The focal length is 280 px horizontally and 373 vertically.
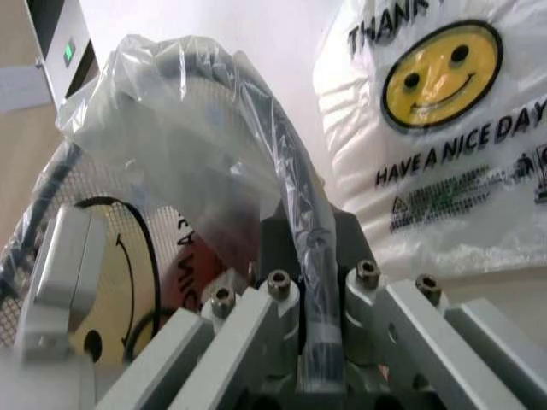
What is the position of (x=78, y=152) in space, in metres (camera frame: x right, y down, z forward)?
(-0.123, -0.026, 0.175)

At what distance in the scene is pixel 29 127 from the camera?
1.553 meters

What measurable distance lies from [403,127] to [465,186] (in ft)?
0.299

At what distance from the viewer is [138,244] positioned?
20.7 cm

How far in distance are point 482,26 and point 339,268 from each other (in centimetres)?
34.6

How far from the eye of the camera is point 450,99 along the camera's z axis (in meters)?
0.338

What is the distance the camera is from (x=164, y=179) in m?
0.168

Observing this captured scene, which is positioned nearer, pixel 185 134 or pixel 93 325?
pixel 185 134

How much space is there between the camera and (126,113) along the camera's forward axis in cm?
15.1

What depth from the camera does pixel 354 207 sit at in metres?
0.414

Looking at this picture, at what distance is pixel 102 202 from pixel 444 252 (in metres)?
0.381

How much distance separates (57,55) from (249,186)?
15.050ft

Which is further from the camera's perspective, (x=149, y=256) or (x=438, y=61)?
(x=438, y=61)

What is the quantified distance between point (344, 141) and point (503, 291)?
25.2 centimetres

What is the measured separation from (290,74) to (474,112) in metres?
0.274

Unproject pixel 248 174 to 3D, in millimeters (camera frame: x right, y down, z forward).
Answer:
(-12, -13, 146)

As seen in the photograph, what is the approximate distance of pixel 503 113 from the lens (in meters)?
0.311

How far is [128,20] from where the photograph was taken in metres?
0.716

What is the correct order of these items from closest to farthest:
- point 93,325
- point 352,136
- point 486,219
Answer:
1. point 93,325
2. point 486,219
3. point 352,136

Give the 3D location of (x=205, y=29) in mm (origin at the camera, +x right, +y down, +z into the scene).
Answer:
(-137, -277, 572)

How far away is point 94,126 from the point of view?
0.520 feet

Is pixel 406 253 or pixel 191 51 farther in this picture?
pixel 406 253

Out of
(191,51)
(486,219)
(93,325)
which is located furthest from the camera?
(486,219)
